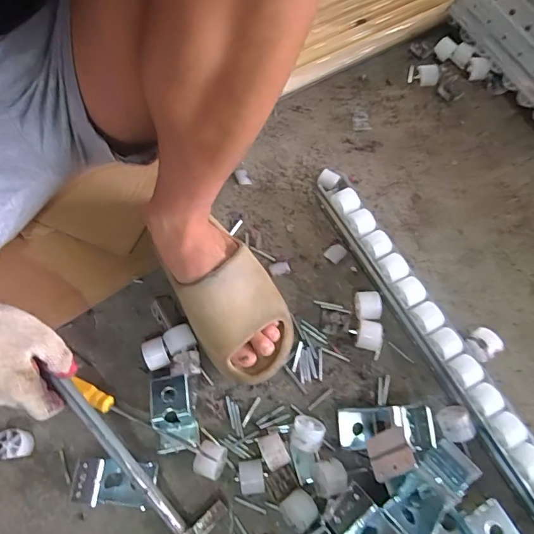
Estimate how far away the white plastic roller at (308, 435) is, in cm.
47.4
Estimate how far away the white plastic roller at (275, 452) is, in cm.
46.9
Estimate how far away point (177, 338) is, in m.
0.497
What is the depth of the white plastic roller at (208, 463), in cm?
46.3
